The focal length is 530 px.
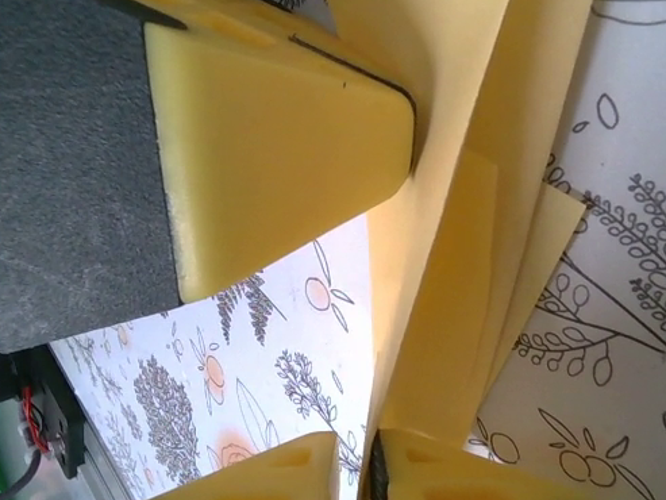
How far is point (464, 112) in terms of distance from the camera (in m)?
0.080

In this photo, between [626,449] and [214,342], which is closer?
[626,449]

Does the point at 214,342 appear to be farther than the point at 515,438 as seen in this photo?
Yes

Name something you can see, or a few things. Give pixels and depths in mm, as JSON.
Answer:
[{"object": "layered paper", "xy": [454, 131], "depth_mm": 82}]

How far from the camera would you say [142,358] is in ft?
0.729

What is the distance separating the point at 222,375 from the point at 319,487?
10.6 cm

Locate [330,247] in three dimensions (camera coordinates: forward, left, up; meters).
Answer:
(0.117, 0.001, 0.000)

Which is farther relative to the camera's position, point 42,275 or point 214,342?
point 214,342

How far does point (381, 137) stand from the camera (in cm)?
7.9

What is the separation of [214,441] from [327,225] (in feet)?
0.447

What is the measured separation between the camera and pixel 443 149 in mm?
84

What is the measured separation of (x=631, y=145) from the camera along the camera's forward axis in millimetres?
67

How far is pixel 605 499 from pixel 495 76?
2.64 inches

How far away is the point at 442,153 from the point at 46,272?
58mm

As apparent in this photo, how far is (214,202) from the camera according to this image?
6.1cm

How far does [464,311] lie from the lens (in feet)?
0.290

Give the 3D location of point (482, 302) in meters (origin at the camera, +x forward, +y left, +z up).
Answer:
(0.086, -0.025, -0.009)

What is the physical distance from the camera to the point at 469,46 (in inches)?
3.05
